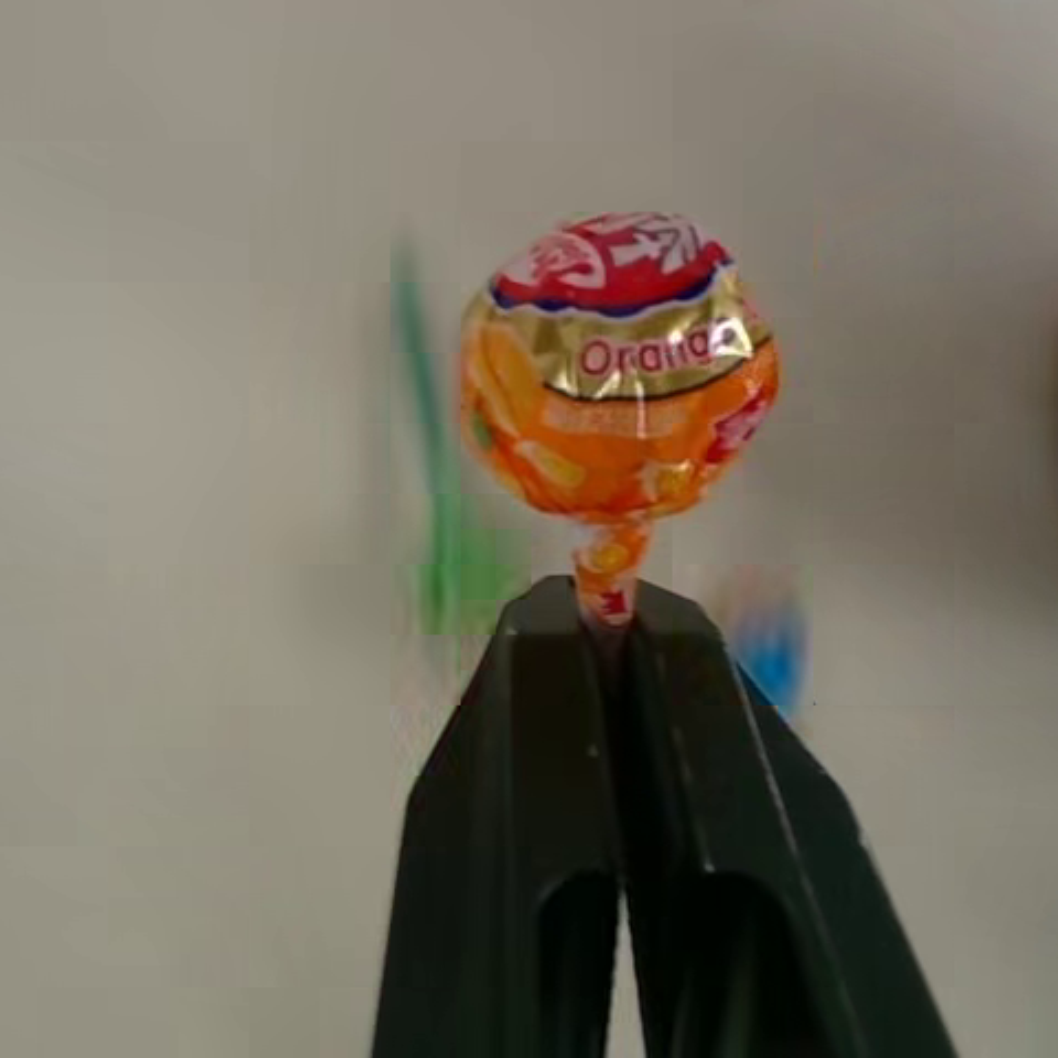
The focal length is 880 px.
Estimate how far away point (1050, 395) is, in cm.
21.5
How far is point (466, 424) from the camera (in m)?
0.085
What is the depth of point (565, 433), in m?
0.078
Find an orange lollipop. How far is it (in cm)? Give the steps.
Position in the image: (616, 364)
Edge pixels: (502, 479), (746, 297)
Apparent size = sqrt((746 - 502)^2 + (479 - 297)^2) = 304 px
True size ≈ 2.9 cm
Depth = focal length * true size / apparent size = 880 * 2.9 / 304 = 8.4 cm
